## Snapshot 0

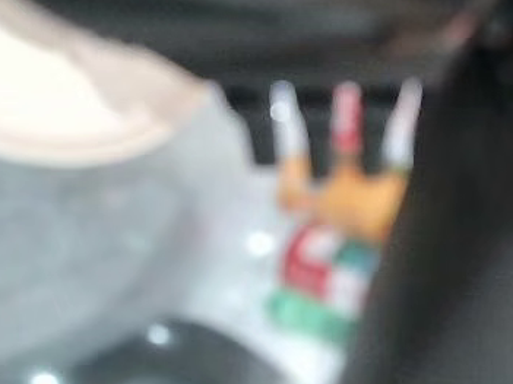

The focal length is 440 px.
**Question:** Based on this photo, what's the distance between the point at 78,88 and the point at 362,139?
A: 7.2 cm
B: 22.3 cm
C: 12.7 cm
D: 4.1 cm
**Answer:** C

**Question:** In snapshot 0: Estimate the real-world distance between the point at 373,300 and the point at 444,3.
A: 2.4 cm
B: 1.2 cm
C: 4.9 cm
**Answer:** C

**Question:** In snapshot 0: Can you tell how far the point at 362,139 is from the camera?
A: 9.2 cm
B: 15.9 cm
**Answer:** B

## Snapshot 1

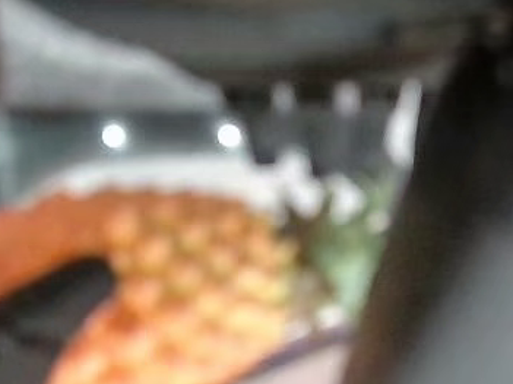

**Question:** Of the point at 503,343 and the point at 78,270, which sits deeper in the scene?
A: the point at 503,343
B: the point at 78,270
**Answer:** B

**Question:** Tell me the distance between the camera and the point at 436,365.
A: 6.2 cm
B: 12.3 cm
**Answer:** A

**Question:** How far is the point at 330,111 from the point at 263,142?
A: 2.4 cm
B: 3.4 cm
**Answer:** A

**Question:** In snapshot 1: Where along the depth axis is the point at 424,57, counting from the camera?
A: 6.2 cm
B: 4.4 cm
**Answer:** A

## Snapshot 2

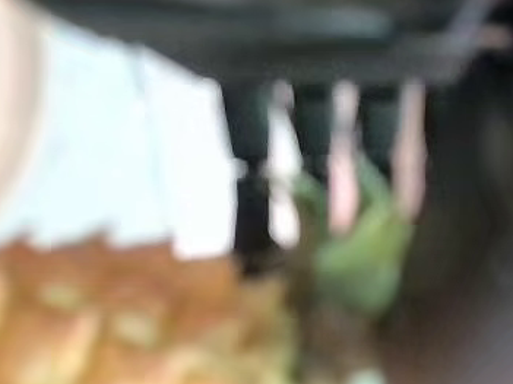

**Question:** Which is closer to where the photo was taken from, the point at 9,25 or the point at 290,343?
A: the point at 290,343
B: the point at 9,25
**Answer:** A

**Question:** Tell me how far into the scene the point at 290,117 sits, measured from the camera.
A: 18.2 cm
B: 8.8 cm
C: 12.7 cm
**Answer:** C

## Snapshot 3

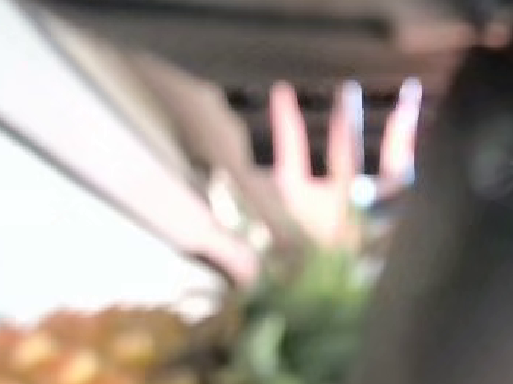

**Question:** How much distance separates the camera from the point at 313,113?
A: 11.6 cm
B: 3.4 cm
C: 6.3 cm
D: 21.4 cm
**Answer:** A

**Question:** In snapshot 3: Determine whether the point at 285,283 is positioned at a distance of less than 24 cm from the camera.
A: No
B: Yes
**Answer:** B

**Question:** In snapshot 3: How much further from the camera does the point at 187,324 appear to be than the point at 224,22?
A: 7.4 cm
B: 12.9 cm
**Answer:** A

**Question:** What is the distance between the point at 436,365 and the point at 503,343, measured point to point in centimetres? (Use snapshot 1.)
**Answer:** 1.2 cm

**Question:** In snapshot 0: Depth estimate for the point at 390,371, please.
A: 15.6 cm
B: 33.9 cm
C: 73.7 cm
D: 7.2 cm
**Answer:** D

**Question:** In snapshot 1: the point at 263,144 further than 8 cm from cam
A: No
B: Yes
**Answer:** B

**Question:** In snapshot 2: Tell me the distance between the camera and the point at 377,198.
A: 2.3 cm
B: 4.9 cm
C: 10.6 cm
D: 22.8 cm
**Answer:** C

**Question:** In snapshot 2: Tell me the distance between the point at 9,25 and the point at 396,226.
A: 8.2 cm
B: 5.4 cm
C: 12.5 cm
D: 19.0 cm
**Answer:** D

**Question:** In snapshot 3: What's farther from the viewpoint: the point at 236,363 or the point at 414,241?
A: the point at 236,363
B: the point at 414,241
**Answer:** A

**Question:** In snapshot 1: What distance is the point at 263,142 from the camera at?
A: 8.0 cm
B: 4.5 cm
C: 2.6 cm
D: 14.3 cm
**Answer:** D

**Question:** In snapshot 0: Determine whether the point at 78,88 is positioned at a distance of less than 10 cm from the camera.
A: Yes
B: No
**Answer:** B

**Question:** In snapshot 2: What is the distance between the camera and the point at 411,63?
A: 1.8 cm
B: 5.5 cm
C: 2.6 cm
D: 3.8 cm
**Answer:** B

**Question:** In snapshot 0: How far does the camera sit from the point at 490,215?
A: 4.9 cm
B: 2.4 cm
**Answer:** A

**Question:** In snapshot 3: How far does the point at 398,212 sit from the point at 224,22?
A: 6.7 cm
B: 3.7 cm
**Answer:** B

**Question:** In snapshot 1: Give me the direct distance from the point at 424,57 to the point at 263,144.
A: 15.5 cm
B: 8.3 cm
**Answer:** B

